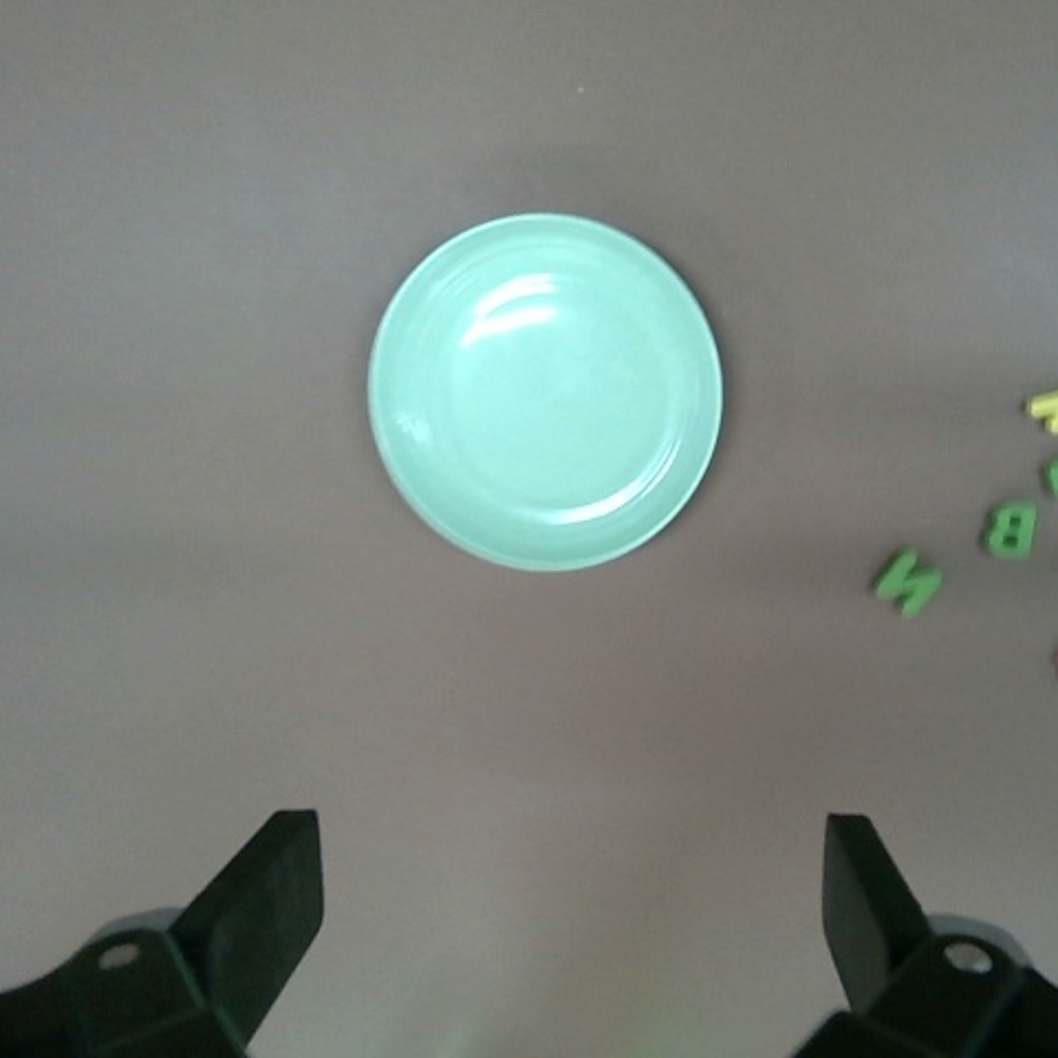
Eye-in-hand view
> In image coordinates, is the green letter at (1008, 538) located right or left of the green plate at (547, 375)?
Right.
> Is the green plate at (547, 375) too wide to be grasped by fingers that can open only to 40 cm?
No.
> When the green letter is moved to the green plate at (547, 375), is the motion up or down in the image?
Up.
